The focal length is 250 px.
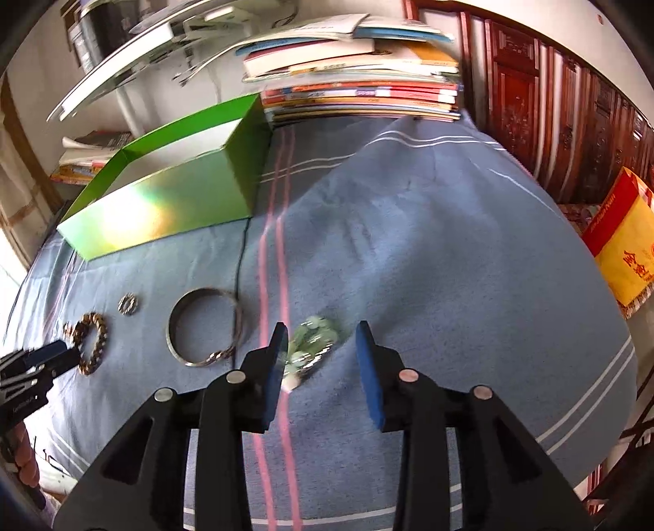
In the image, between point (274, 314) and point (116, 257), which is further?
point (116, 257)

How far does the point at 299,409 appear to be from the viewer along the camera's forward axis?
0.12 meters

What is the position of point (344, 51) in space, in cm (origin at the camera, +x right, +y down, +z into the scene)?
(2.7, -27.5, 23.4)

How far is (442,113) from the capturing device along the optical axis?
0.29 meters

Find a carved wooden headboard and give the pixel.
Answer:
(551,102)

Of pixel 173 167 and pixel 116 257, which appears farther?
pixel 116 257

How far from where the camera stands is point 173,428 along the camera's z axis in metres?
0.05

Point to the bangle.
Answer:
[204, 326]

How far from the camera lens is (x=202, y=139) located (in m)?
0.32

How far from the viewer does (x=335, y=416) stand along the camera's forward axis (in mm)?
114

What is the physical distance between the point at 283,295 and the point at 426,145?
237 mm

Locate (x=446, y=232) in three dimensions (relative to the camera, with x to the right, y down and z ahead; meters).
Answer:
(0.096, -0.026, 0.179)

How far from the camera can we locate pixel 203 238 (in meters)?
0.21

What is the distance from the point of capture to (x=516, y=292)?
0.453 feet

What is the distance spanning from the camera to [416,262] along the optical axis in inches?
6.54

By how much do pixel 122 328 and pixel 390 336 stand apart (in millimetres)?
219

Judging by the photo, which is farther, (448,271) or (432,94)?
(432,94)

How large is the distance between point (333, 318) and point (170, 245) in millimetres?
181

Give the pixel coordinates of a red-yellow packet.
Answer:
(626, 245)

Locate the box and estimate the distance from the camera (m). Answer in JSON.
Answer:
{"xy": [162, 204], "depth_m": 0.191}

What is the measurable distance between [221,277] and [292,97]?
0.29 metres
